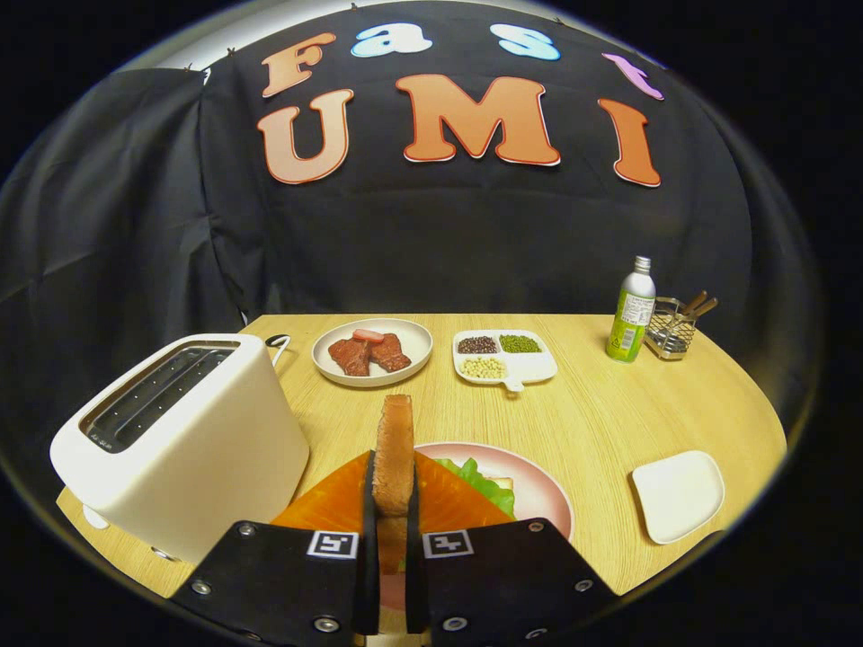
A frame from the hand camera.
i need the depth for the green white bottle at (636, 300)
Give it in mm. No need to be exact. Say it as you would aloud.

three hundred fifty-five millimetres

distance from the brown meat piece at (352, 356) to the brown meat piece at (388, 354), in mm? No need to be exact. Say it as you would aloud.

sixty-one millimetres

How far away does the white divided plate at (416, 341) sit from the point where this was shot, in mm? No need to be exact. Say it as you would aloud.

five hundred fifty-two millimetres

